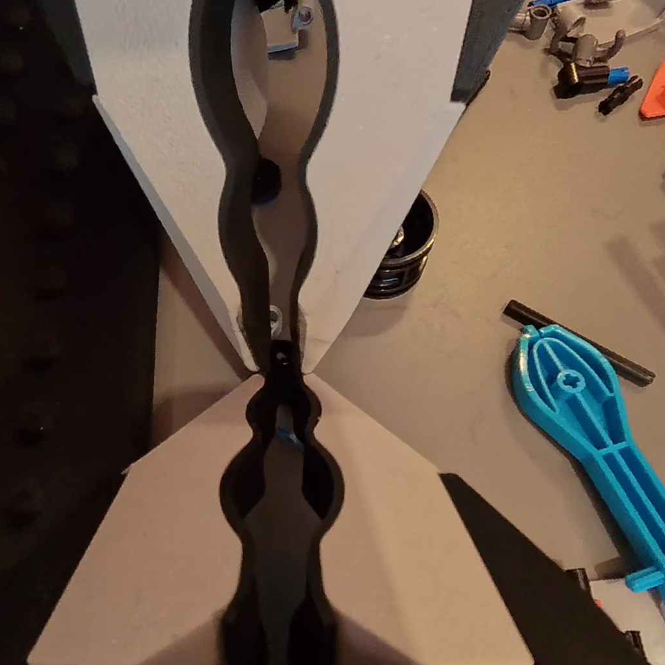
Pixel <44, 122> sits 17.9 cm from the camera.
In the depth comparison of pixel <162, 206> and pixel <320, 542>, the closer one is pixel <320, 542>.
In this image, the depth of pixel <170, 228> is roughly 10.9 cm.
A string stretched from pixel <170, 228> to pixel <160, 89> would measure 2.5 cm.
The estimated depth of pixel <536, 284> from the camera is 18.3 cm.
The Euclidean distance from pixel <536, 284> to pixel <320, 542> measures 13.4 cm.
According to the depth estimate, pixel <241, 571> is 7.0 cm from the camera.
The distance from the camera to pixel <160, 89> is 9.4 cm.
